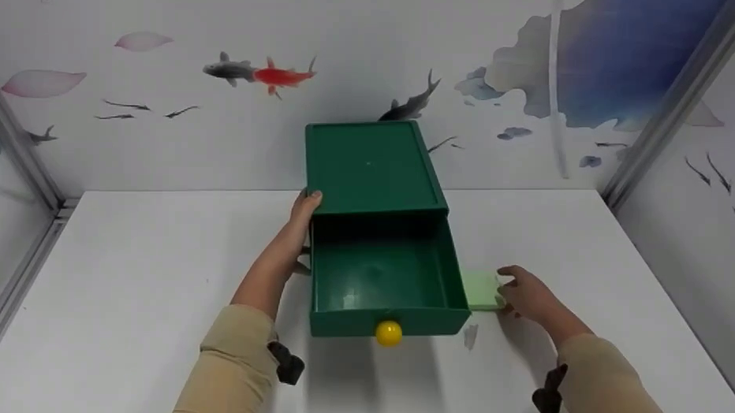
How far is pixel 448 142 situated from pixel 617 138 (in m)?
0.334

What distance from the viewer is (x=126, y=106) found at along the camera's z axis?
719 mm

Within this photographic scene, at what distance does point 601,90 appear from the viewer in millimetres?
799

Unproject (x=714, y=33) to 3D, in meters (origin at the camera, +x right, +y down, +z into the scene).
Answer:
(0.553, -0.277, 0.729)

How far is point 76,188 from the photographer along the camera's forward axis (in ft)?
2.733

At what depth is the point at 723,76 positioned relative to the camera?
74.9 cm

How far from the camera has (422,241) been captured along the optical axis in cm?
57.5

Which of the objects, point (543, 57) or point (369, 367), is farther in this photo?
point (543, 57)

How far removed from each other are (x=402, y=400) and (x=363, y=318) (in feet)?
0.659

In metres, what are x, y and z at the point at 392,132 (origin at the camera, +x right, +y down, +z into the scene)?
(0.039, -0.117, 0.671)

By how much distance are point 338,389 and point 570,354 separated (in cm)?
30.7

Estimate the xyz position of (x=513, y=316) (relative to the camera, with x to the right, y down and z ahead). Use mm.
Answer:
(240, 184, 716)

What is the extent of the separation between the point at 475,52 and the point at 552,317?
44.0cm

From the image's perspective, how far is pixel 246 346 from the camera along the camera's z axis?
1.383ft

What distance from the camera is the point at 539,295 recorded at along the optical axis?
2.009 feet

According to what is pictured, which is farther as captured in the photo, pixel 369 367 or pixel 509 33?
pixel 509 33

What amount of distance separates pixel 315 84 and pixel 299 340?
1.438 feet

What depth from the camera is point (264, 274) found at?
478 millimetres

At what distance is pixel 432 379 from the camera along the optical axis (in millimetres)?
626

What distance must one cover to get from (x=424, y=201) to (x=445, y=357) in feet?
0.837
